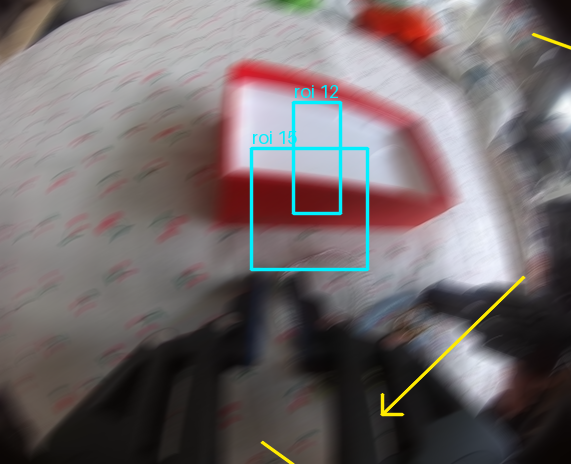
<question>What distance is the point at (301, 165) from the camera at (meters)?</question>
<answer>0.122</answer>
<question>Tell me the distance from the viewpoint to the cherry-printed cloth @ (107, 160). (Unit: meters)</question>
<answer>0.113</answer>
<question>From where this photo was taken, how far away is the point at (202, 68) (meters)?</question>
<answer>0.172</answer>
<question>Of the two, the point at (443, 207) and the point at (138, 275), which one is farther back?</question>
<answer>point at (443, 207)</answer>
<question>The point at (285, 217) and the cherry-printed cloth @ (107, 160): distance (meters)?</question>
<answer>0.128</answer>
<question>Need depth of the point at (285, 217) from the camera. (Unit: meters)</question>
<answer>0.125</answer>
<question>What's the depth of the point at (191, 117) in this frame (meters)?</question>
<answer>0.147</answer>
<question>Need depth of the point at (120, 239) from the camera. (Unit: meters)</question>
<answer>0.101</answer>
